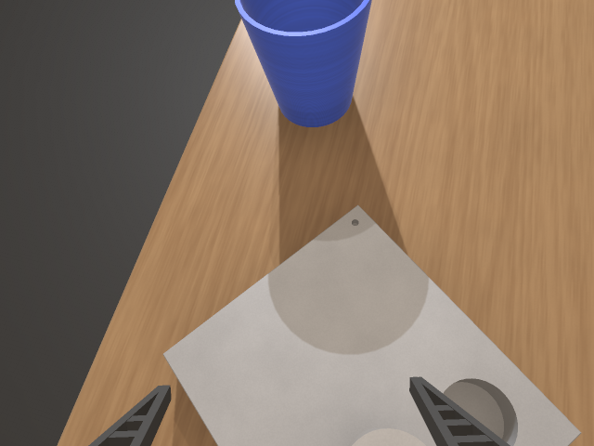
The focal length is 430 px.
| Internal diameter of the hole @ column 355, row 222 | 0.004 metres |
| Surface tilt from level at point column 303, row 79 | 83° |
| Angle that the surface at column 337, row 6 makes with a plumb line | 8° |
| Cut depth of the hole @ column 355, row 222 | 0.005 metres |
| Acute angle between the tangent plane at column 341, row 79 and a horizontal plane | 83° |
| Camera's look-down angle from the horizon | 64° |
